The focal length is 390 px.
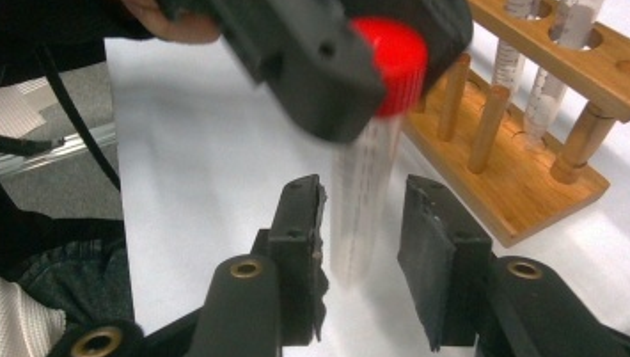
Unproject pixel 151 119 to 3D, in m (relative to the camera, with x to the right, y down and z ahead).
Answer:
(-0.126, -0.045, 0.302)

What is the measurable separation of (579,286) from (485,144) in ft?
0.280

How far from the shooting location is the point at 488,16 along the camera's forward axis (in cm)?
19.5

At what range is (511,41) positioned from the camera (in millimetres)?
188

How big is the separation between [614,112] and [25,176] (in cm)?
149.2

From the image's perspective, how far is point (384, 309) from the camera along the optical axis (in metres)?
0.192

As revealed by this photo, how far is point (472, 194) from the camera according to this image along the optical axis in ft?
0.701

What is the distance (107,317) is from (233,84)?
0.200 metres

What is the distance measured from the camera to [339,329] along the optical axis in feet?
0.620

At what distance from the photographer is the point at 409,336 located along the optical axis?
0.600 ft

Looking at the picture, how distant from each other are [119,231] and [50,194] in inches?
40.21

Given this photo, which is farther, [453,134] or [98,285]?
[98,285]

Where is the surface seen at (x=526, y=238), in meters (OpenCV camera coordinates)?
(0.115, 0.033, 0.206)

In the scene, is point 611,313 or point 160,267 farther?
point 160,267

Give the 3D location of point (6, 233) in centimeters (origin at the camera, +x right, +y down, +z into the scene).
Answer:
(-26.5, 4.7, 33.4)

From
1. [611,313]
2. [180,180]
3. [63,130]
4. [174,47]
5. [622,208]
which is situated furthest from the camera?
[63,130]

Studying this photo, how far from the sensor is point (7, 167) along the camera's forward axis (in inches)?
48.94

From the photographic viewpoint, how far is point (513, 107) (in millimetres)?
247

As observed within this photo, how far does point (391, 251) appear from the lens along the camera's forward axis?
0.212 metres

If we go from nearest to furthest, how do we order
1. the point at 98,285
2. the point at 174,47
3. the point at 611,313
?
1. the point at 611,313
2. the point at 98,285
3. the point at 174,47

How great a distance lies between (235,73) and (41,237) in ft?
0.746

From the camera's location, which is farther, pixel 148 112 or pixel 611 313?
pixel 148 112

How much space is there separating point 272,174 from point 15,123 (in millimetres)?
1493
